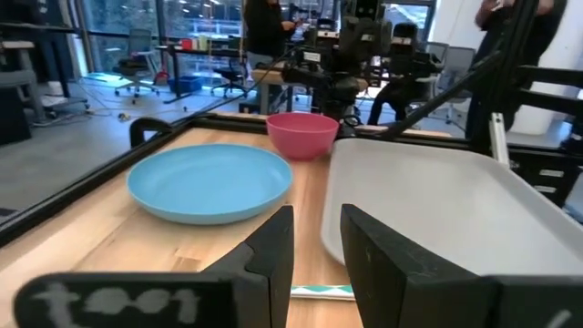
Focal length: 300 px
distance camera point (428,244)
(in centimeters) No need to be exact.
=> ~38 centimeters.
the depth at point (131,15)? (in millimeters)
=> ~4479 millimeters.
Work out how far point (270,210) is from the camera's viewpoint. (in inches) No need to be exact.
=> ~17 inches.
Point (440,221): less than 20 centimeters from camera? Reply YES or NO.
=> NO.
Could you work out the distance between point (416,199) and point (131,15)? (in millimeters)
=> ~5376 millimeters.
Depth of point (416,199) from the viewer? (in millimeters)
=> ~480 millimeters.
